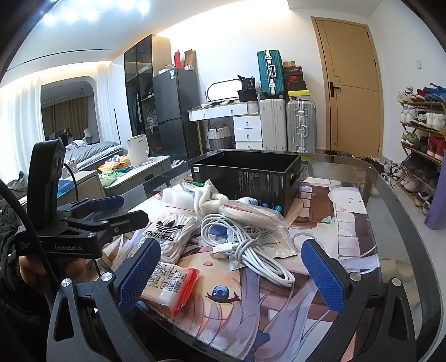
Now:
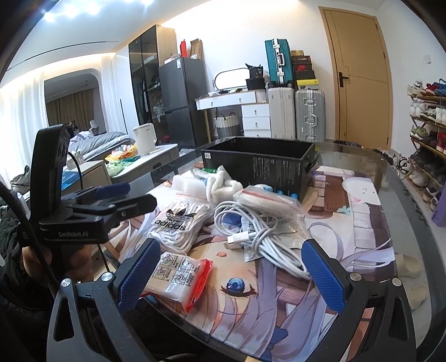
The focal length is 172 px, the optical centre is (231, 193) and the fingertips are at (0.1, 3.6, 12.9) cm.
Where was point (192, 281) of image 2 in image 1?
[179, 288]
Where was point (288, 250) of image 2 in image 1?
[271, 260]
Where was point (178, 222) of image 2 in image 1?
[167, 233]
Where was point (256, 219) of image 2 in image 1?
[239, 231]
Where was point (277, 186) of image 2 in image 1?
[262, 199]
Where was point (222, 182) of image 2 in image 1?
[209, 195]
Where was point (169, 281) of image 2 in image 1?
[158, 287]
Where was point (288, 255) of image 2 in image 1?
[270, 265]
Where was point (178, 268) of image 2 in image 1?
[166, 276]
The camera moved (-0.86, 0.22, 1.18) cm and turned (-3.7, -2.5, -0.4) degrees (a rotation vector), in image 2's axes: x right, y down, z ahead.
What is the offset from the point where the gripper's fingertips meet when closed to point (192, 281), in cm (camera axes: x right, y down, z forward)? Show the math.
Match in image 1: (179, 288)
Lens distortion: too large to triangulate
Depth ≈ 13.1 cm
Right of the camera ≈ -3.4 cm
Down from the camera ≈ 7.7 cm
Offset = (right, down, depth) − fingertips = (-3.4, 7.7, 13.1) − (0.1, 3.6, 12.9) = (-3.5, 4.1, 0.2) cm
Between the fingers? no
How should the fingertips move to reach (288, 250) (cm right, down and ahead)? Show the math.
Match in image 1: (271, 260)
Lens distortion: too large to triangulate
Depth ≈ 15.1 cm
Right of the camera ≈ 5.4 cm
Down from the camera ≈ 5.5 cm
Offset = (right, down, depth) − fingertips = (5.4, 5.5, 15.1) − (0.1, 3.6, 12.9) = (5.3, 1.9, 2.2) cm
Between the fingers? no
